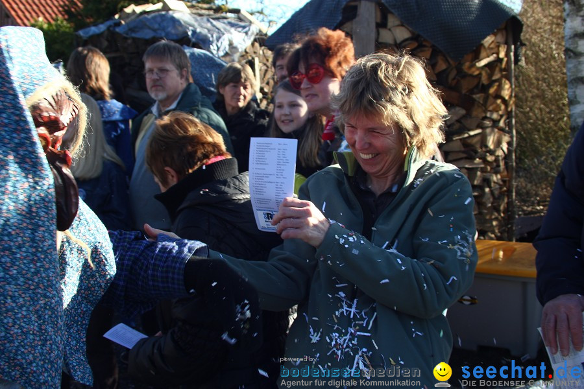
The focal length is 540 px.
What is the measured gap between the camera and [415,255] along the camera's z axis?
2102 mm

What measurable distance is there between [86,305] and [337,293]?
92cm

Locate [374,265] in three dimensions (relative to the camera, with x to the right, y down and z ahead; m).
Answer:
(0.29, 0.25, 1.94)

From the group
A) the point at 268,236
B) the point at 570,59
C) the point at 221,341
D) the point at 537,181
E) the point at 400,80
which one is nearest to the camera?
the point at 221,341

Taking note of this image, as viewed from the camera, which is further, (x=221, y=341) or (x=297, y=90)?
(x=297, y=90)

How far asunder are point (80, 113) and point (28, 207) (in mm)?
480

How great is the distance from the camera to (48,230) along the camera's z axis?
1.36 metres

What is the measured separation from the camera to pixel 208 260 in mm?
1809

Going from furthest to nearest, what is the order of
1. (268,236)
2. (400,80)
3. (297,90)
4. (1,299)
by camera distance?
(297,90), (268,236), (400,80), (1,299)

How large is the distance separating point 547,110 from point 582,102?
398 cm

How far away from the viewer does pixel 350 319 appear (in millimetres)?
2062

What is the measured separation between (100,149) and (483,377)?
3107 mm

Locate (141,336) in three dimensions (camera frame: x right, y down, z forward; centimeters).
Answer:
(-63, 59, 225)

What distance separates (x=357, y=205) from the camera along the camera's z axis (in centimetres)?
224

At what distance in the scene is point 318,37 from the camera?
3.40 metres

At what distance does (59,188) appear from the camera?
4.77 ft

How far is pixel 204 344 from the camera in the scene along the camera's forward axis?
185 cm

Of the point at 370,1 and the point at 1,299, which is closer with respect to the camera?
the point at 1,299

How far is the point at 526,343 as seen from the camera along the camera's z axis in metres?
3.81

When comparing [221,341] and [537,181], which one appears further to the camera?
[537,181]

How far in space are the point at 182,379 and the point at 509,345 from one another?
2.74m

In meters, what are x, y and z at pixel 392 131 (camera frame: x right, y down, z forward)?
(0.41, -0.25, 2.21)

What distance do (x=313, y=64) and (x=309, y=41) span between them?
0.55 ft
